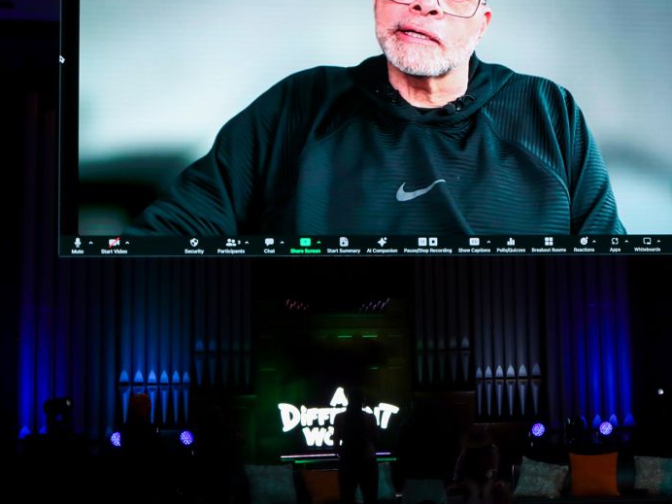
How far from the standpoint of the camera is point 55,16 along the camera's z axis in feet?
43.1

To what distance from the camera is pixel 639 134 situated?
22.6ft

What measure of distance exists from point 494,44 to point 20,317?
28.9ft

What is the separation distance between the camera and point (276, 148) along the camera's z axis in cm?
685

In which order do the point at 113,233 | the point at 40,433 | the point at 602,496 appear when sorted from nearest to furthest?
the point at 113,233
the point at 602,496
the point at 40,433

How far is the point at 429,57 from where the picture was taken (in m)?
6.93

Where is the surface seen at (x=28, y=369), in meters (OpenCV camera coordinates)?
(-3.88, 1.49, 13.78)

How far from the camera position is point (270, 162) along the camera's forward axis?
6852 mm

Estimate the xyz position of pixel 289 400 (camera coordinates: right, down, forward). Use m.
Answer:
(-0.60, 1.95, 14.06)

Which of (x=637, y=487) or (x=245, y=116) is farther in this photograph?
(x=637, y=487)

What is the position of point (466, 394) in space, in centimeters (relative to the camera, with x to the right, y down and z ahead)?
(175, 191, 1425)

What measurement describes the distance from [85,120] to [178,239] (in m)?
0.95

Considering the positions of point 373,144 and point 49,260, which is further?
point 49,260

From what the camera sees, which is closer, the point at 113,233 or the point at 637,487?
the point at 113,233

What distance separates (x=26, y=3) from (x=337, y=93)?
7029 millimetres

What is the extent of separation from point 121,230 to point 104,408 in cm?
774

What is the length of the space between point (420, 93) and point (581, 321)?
871cm

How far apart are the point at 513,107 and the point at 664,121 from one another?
1.01 m

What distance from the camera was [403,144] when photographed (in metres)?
6.82

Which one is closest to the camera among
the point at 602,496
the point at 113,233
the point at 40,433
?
the point at 113,233

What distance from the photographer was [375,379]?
46.5 feet

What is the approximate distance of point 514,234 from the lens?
6740mm

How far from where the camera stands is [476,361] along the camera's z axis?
47.5 ft
